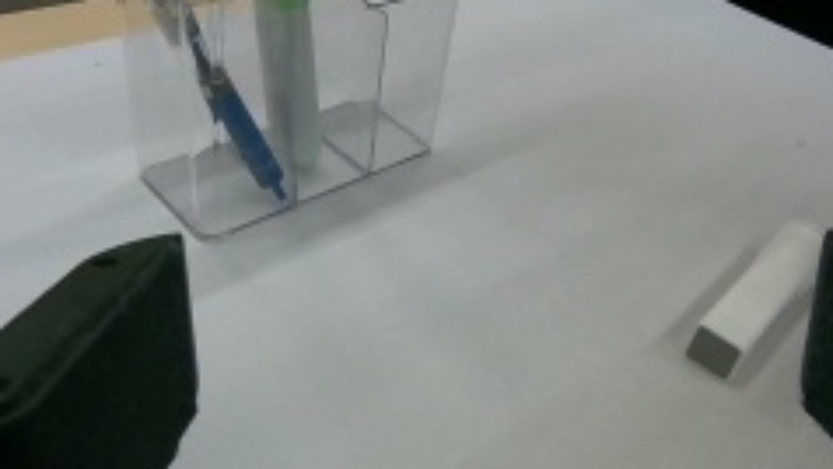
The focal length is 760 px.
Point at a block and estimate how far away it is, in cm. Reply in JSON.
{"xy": [757, 299], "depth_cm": 28.9}
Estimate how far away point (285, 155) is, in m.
0.304
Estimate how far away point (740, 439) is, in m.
0.261
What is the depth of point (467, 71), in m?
0.447
